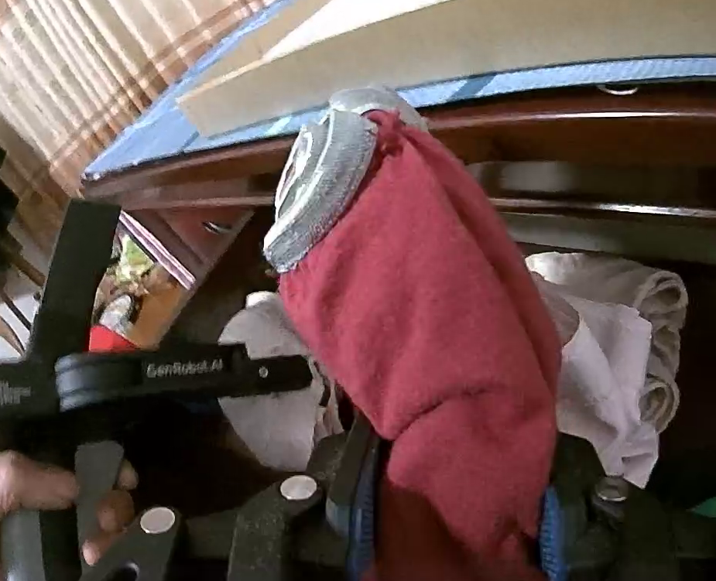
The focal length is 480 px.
Question: Is pixel 453,488 nearer to the point the photo was taken from than pixel 628,200? Return a boolean.
Answer: True

Question: Which would the camera see as farther away: pixel 597,526 or pixel 308,205?
Answer: Pixel 308,205.

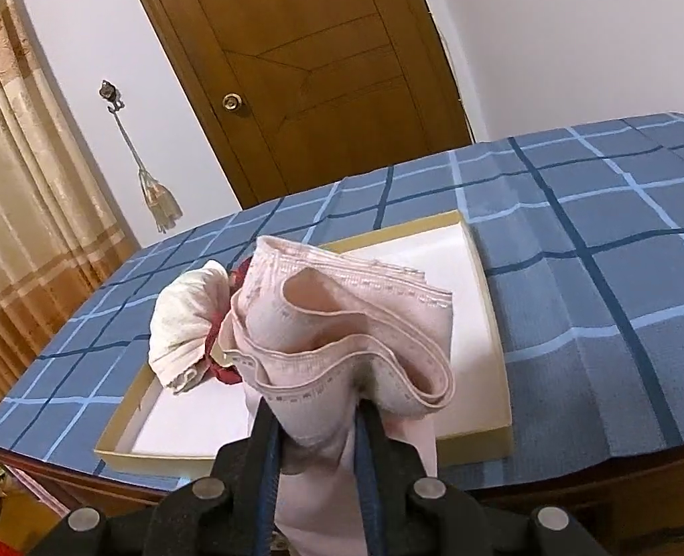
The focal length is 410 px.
Question: Which would the camera see as farther away: pixel 586,33 or pixel 124,31?
Answer: Pixel 124,31.

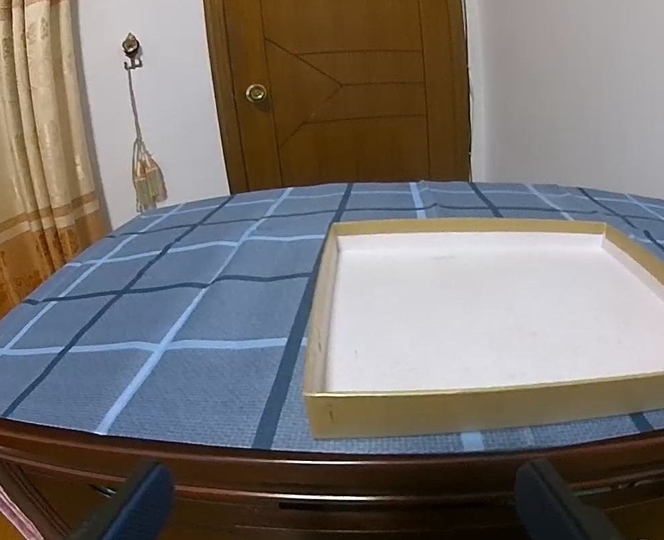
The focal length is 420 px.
Question: Which would the camera see as farther away: pixel 311,428 or pixel 347,127?
Answer: Pixel 347,127.

